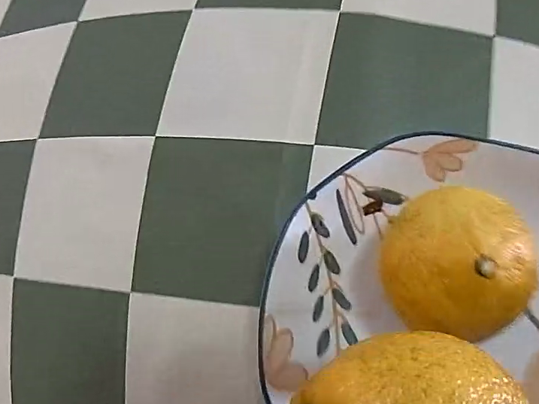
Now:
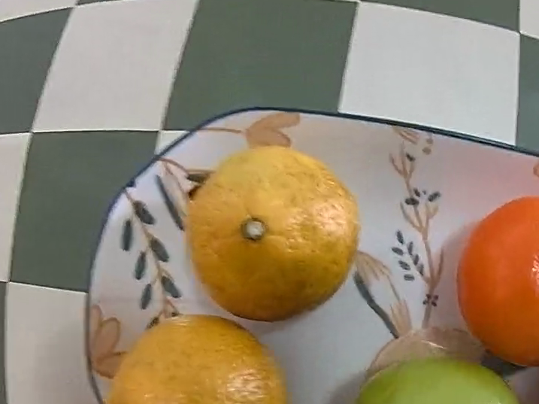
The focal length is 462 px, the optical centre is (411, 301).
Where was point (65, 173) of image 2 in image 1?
[201, 181]
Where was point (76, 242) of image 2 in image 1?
[219, 253]
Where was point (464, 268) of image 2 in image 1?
out of view
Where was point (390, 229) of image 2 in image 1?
out of view
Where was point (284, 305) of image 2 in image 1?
[490, 316]
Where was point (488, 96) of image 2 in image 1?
out of view
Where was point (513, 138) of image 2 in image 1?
out of view
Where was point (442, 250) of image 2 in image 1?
out of view
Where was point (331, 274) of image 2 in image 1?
[530, 288]
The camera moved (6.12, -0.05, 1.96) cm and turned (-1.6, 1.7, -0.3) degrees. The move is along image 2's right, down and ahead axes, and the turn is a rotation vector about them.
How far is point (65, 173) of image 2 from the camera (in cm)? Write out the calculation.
Match in image 1: (201, 181)
Lens distortion: too large to triangulate
Depth: about 16.4 cm
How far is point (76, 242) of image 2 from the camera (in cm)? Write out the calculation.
Match in image 1: (219, 253)
Lens distortion: too large to triangulate
Depth: about 16.7 cm
